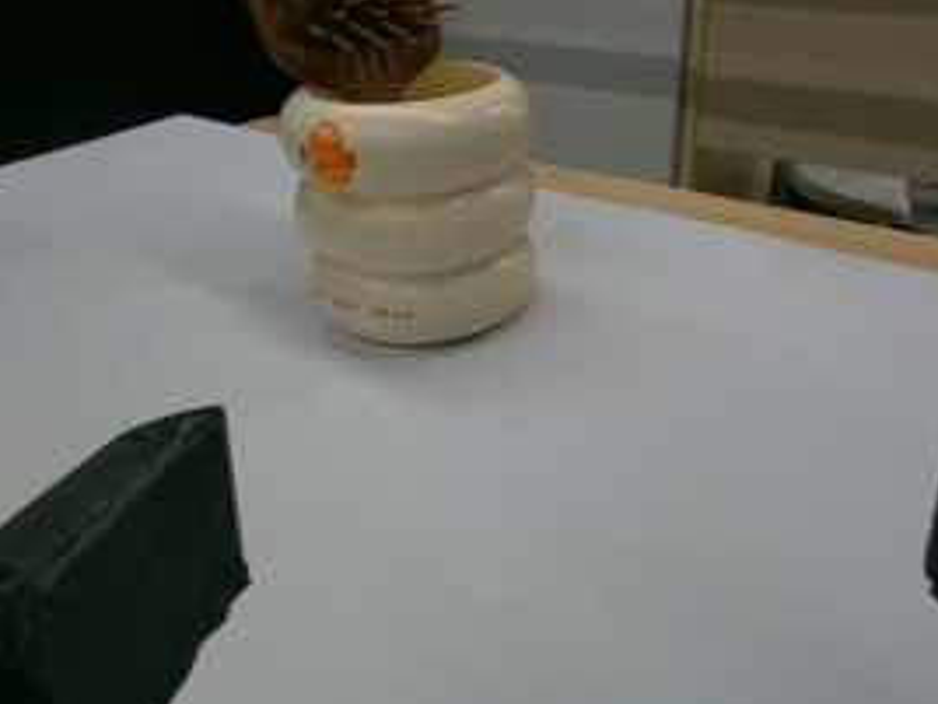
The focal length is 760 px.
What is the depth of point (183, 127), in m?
0.635
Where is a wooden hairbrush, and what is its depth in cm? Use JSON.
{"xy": [348, 19], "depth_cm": 29.1}
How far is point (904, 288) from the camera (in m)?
0.354
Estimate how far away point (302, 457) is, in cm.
26.8
